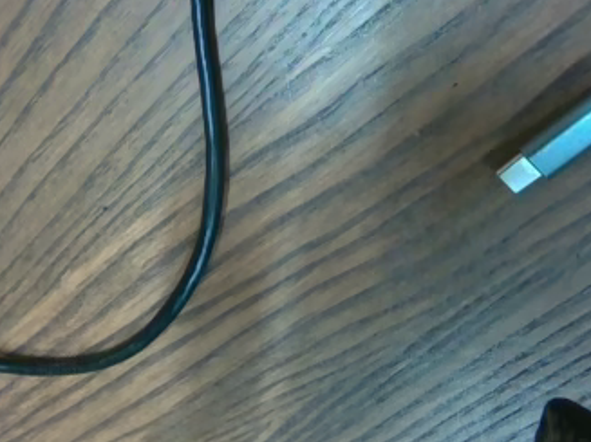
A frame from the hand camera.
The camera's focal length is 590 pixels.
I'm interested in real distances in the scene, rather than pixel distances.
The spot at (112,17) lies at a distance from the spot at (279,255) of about 7.7 cm.
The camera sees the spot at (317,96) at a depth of 14.5 cm.
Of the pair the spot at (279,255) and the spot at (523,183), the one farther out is the spot at (279,255).
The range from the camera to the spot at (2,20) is 15.8 cm.
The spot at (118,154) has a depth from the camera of 16.0 cm.
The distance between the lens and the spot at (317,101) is 14.5 cm.
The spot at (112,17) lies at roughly 15.1 cm from the camera.
